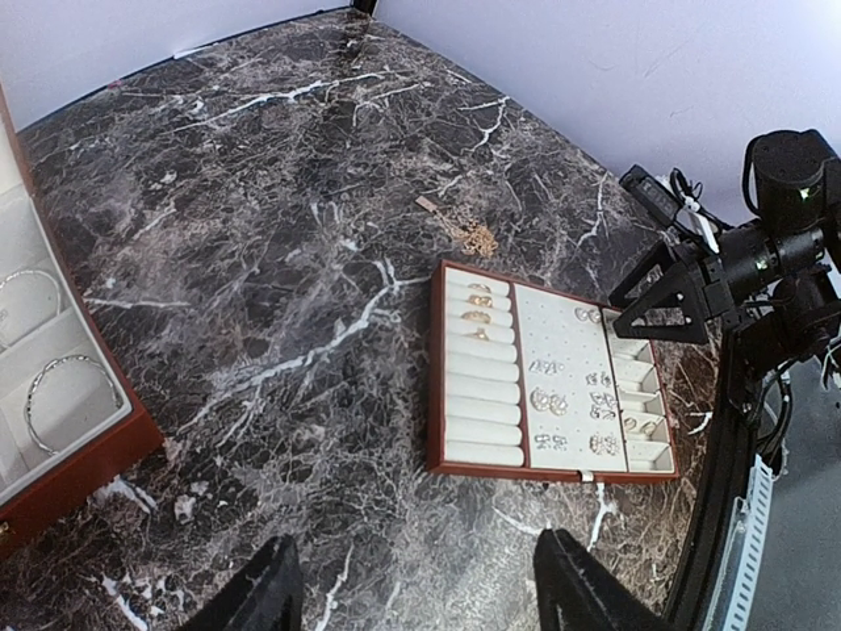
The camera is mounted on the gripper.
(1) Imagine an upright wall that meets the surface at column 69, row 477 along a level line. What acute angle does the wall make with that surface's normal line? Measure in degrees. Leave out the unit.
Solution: 89
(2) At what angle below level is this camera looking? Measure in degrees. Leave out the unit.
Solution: 53
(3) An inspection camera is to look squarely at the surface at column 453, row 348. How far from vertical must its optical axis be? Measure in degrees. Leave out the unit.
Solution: 2
